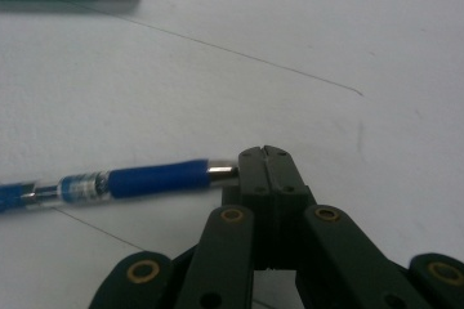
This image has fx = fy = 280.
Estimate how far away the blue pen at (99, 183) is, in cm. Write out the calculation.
True size: about 1.1 cm
Edge pixels: (98, 173), (101, 200)
Size in pixels = sqrt((101 - 98)^2 + (200 - 173)^2) = 27 px
Distance = focal length * true size / size in pixels = 280 * 1.1 / 27 = 11.4 cm
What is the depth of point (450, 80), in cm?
11.7
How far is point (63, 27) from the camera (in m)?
0.140
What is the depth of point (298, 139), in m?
0.118
